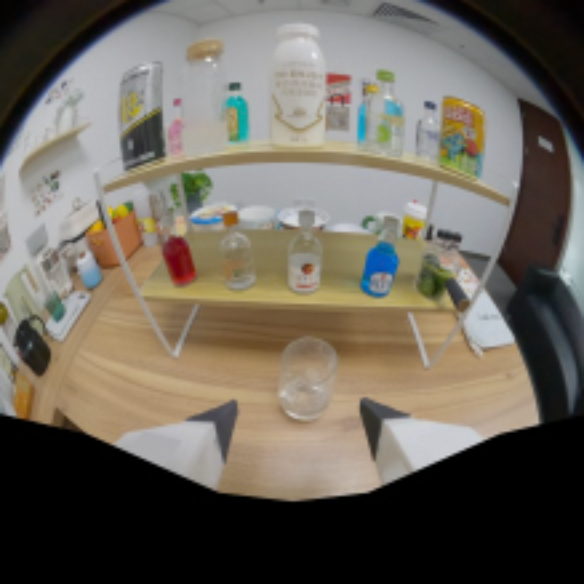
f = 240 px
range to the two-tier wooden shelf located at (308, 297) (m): 0.281
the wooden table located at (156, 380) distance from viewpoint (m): 0.349
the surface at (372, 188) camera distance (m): 1.847
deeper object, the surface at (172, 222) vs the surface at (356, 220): surface at (356, 220)
